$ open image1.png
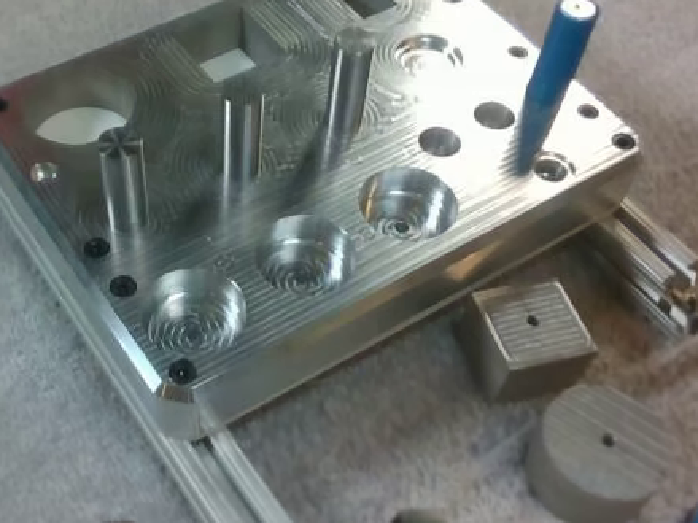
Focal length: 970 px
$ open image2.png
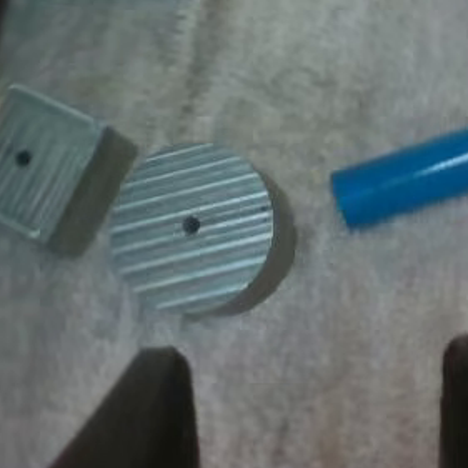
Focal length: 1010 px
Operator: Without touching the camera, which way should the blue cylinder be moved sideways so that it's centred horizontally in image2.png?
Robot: left
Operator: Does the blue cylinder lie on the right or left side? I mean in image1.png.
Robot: right
